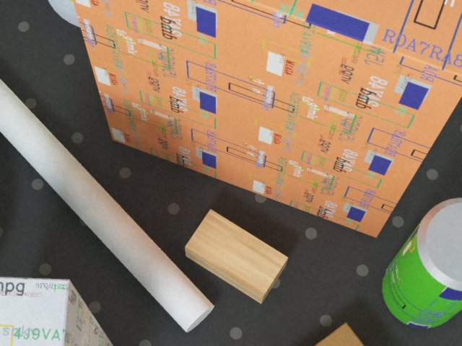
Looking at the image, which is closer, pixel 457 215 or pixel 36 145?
pixel 457 215

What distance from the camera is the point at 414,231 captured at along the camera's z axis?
0.587 metres

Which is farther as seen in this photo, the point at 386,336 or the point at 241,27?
the point at 386,336

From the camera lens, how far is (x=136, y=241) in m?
0.673

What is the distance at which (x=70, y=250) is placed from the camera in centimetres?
69.7

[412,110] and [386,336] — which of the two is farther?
[386,336]

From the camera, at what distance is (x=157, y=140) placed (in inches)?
26.88

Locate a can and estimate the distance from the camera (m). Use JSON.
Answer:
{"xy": [428, 269], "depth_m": 0.563}

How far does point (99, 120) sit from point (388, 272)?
0.227 meters

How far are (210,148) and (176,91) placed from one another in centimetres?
8.0

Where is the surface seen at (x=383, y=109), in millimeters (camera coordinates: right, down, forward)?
(74, -31, 501)

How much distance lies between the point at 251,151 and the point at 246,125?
40 mm

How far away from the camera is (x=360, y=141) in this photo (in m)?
0.551

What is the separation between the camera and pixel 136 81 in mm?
595

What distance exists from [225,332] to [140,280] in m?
0.066

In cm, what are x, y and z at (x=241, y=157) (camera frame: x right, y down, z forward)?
(0.7, -1.0, 65.0)

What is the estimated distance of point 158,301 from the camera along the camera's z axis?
2.207ft

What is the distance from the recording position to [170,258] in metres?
0.696
